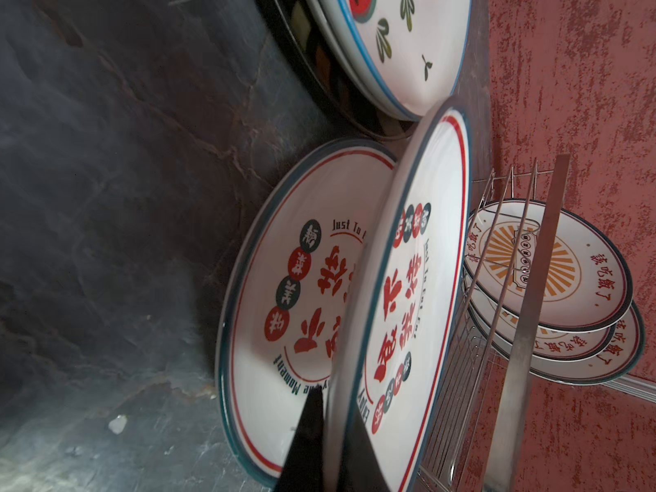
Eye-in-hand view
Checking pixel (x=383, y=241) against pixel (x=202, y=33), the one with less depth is pixel (x=383, y=241).
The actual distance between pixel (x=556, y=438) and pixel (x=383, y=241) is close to 94.0 cm.
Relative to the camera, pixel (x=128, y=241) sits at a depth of 10.0 cm.
